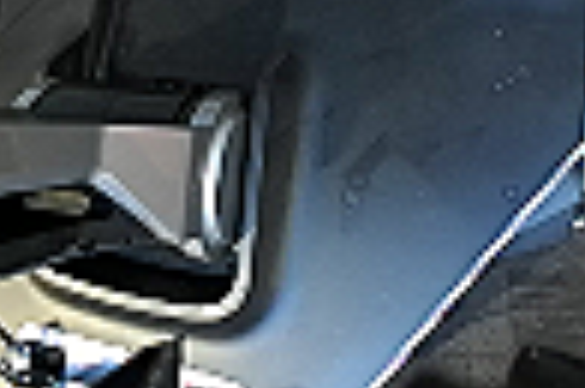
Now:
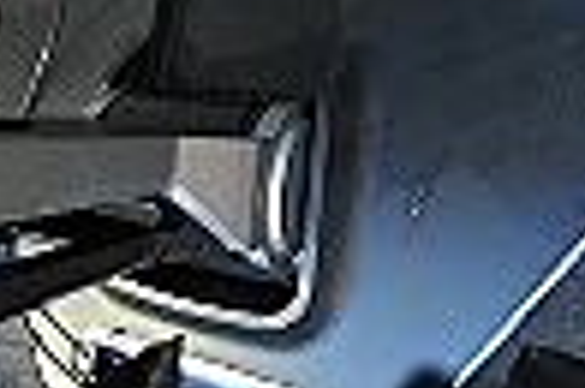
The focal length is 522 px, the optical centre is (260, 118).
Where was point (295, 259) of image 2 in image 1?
[235, 248]
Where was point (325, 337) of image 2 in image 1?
[265, 328]
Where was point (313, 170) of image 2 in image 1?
[252, 159]
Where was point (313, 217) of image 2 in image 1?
[251, 207]
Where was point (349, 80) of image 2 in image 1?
[288, 71]
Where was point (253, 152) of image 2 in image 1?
[187, 140]
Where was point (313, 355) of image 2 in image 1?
[254, 347]
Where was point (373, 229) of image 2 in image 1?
[310, 219]
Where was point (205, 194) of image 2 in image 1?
[135, 182]
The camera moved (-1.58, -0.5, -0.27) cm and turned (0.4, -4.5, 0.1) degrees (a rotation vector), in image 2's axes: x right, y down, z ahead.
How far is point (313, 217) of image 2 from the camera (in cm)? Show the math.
In image 1: (251, 207)
Lens distortion: small
With the camera's turn undone = (251, 207) rotated by (-0.4, 4.5, -0.1) degrees = (292, 211)
Disparity in x = 292 - 313 = -21 px
Pixels from centre = 292 - 260 = 32 px
Depth = (focal length × move right - pixels from centre × move ahead) / disparity = (522 × (-1.58) - 32 × (-0.27)) / (-21) = (-824.76 - (-8.64)) / (-21) = -816.12 / (-21) = 38.9 cm
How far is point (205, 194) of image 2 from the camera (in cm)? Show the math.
In image 1: (135, 182)
Lens distortion: small
With the camera's turn undone = (135, 182) rotated by (-0.4, 4.5, -0.1) degrees = (178, 185)
Disparity in x = 178 - 205 = -27 px
Pixels from centre = 178 - 260 = -82 px
Depth = (focal length × move right - pixels from centre × move ahead) / disparity = (522 × (-1.58) - (-82) × (-0.27)) / (-27) = (-824.76 - 22.14) / (-27) = -846.9 / (-27) = 31.4 cm
